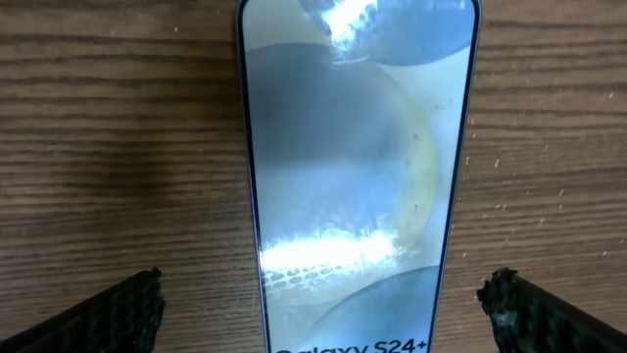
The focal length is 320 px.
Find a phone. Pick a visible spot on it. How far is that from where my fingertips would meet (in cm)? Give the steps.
Where the fingertips would meet: at (311, 289), depth: about 9.5 cm
Phone: at (356, 65), depth: about 10.7 cm
Ahead = object depth - fingertip depth = 10.7 - 9.5 = 1.2 cm
Right of the fingertips: about 1.5 cm
Down from the fingertips: about -7.1 cm
Distance = sqrt(ahead^2 + right^2 + down^2) = sqrt(1.2^2 + 1.5^2 + (-7.1)^2) = 7.4 cm
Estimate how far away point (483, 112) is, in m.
0.119
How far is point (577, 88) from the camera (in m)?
0.119
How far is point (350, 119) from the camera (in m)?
0.113
